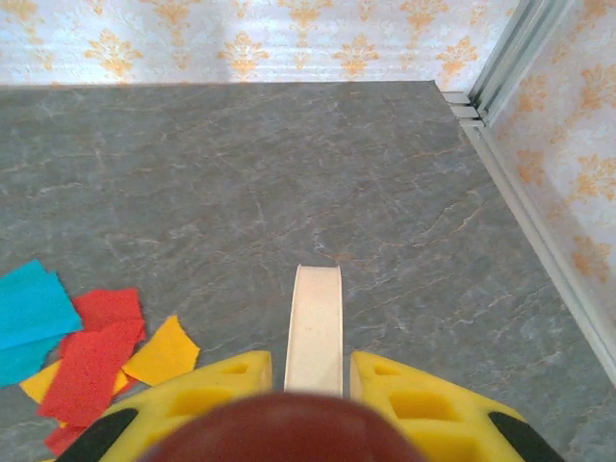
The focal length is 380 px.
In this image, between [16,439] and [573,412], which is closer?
[16,439]

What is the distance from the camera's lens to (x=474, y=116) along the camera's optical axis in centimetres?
52.6

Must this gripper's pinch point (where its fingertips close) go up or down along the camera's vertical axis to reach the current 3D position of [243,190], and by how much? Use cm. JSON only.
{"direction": "up", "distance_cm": 7.3}

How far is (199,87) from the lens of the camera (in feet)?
1.506

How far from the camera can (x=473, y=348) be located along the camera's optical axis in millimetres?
318

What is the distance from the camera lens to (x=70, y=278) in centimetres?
30.8

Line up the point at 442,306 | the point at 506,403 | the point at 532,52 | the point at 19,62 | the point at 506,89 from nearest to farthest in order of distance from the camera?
the point at 506,403 → the point at 442,306 → the point at 19,62 → the point at 532,52 → the point at 506,89

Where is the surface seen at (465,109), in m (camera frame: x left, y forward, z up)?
(-0.218, 0.532, 0.169)

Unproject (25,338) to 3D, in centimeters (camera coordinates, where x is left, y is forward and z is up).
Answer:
(21.3, 27.7, -8.2)

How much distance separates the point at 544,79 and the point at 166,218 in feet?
1.549

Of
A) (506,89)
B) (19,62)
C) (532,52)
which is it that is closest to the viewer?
(19,62)

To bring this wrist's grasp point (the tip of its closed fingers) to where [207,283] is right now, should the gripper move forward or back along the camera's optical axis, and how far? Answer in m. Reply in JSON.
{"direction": "forward", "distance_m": 0.227}

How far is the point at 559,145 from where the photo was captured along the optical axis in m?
0.451

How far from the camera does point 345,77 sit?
0.499 metres

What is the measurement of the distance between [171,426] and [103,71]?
480 mm

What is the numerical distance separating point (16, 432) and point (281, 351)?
0.182 metres

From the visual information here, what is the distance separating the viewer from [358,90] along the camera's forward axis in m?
0.495

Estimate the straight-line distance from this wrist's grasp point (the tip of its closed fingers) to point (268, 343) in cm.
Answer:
21.7

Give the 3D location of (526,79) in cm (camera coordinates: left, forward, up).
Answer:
(-28.2, 48.9, 19.5)

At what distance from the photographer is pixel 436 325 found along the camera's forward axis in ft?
1.067

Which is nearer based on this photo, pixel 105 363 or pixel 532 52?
pixel 105 363

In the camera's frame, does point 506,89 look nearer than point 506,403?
No

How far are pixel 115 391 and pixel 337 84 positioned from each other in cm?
42.2

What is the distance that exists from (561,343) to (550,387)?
0.045 meters

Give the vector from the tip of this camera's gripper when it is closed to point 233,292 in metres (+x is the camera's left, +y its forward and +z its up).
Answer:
(0.067, 0.226, -0.019)

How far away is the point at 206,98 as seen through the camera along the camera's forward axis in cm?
44.9

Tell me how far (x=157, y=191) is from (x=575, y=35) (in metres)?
0.483
